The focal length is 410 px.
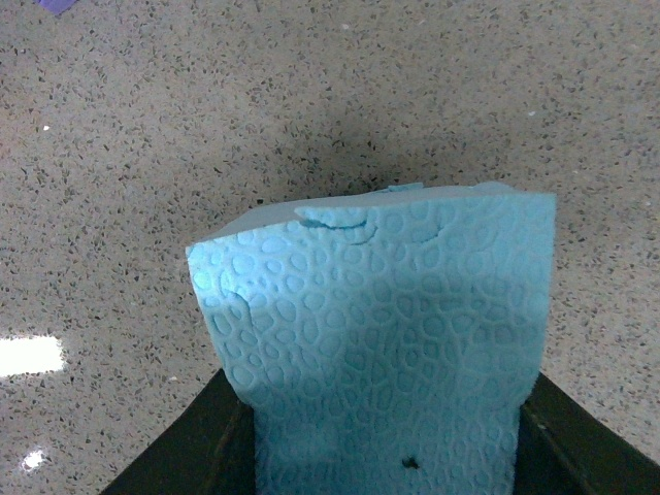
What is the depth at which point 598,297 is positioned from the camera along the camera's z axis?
0.656 ft

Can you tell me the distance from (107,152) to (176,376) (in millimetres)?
114

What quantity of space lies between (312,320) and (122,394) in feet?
0.588

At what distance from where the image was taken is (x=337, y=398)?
0.071 meters

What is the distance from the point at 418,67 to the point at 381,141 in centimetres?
3.9

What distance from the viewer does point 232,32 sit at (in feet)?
0.626

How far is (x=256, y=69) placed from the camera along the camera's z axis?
0.631 feet

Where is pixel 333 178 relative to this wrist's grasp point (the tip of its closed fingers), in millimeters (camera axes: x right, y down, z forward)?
(-8, -54, 95)

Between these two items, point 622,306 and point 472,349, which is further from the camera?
point 622,306

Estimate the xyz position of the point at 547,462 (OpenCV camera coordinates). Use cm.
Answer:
(3.5, 3.3, 6.5)

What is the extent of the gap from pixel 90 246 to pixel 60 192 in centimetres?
3.0

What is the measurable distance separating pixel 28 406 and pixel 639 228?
0.314 metres

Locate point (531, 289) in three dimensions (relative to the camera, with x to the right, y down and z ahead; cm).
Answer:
(3.3, 0.6, 6.7)

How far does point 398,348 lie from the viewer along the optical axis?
0.226ft

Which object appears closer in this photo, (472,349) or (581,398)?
(472,349)

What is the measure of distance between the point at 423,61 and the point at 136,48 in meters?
0.135

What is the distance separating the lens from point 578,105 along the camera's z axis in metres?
0.194

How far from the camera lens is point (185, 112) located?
0.194 meters

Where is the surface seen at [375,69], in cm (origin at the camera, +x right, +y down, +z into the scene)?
(2.2, -8.6, 19.2)

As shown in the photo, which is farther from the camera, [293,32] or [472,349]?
[293,32]

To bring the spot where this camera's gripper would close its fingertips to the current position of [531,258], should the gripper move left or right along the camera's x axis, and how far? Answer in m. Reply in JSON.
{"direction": "right", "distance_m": 0.022}

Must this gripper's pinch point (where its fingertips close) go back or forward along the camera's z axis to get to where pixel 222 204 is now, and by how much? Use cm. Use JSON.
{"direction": "forward", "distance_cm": 9.5}

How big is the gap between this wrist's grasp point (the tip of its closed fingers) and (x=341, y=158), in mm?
113

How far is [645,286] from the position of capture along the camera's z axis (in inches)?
7.85

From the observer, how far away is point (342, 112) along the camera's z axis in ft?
0.636
